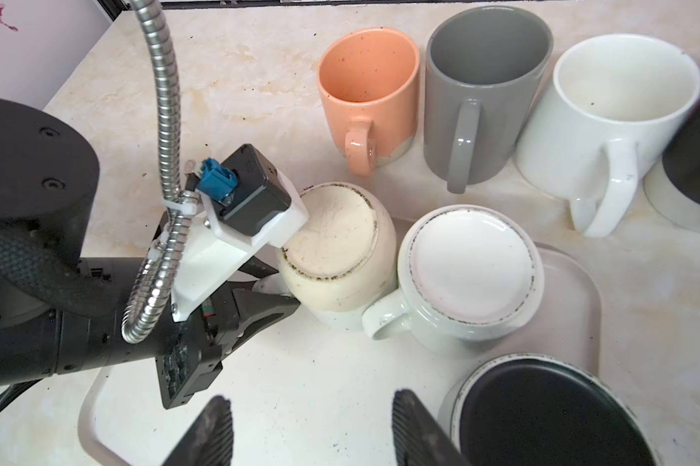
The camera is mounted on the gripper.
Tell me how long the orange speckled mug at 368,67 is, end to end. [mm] 134 mm.
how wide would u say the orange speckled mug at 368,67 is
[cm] 8.0 cm.
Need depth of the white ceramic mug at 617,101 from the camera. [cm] 26.1 cm.
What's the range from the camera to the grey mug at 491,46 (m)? 0.265 m.
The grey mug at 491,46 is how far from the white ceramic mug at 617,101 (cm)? 10.6 cm.
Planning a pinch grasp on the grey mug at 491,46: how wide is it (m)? 0.076 m.
